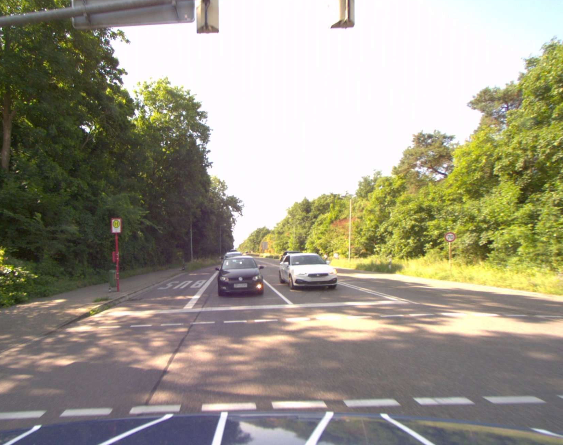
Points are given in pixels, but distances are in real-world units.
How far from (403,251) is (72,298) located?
32.3 m

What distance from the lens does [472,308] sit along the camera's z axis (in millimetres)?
9635

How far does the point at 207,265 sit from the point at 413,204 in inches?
858

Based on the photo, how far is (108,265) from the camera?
58.1 feet

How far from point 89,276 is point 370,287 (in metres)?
15.0

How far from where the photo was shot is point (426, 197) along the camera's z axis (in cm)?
3605

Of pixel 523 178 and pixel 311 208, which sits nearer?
pixel 523 178

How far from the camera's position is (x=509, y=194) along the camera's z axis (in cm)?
2228

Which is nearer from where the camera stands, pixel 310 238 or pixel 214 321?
pixel 214 321

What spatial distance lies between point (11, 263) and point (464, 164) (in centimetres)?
3114

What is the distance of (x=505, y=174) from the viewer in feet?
82.4

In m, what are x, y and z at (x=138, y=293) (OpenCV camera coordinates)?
(-6.14, 2.99, 12.16)

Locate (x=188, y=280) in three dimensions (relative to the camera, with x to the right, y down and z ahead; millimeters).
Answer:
(-6095, 3693, 19033)

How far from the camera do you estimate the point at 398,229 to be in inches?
1340

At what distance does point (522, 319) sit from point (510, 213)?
15531 millimetres

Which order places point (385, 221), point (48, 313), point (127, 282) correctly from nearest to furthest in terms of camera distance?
point (48, 313)
point (127, 282)
point (385, 221)

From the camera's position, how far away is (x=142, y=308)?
9253 mm

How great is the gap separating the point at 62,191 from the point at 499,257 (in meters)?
26.5

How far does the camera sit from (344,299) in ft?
34.8

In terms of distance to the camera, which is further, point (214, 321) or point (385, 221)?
point (385, 221)

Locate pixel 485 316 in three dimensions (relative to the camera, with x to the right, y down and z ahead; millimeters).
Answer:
(4828, 2339, 8458)

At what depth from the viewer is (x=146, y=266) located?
27712mm

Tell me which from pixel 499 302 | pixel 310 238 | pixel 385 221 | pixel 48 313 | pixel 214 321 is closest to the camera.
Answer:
pixel 214 321
